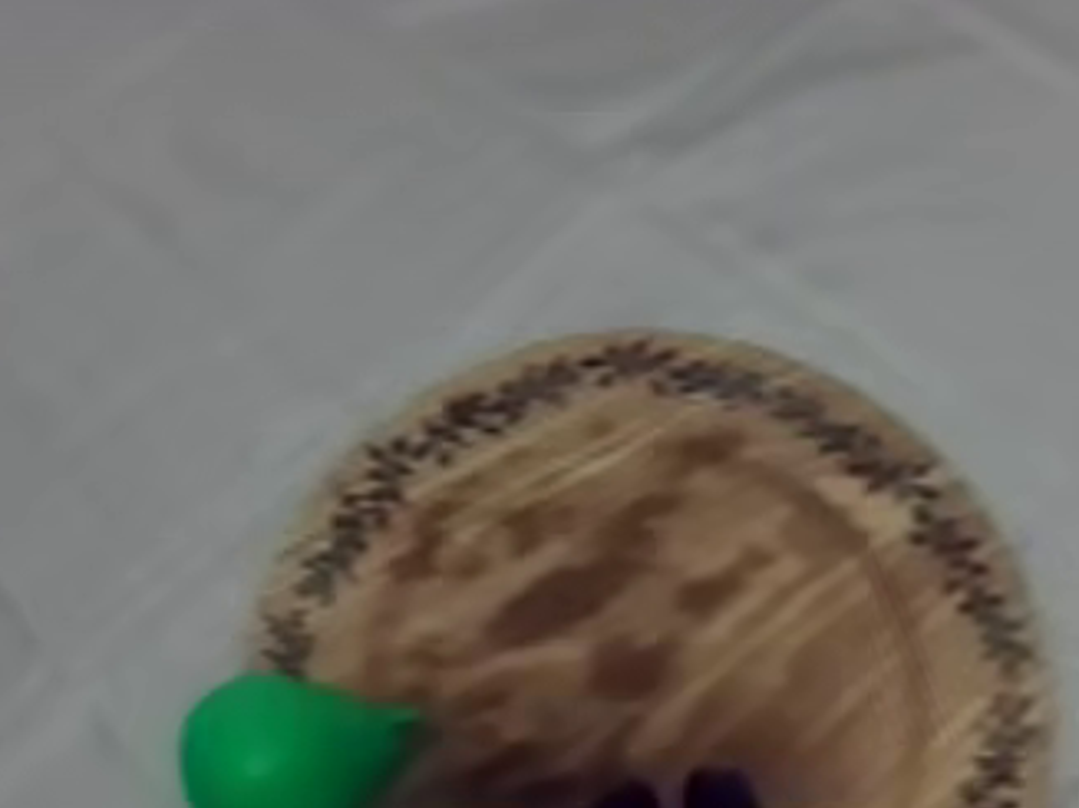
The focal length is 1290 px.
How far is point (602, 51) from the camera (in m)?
0.594
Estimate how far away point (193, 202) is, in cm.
55.4
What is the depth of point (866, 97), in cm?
59.2
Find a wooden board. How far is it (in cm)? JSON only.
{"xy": [648, 562], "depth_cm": 50.1}
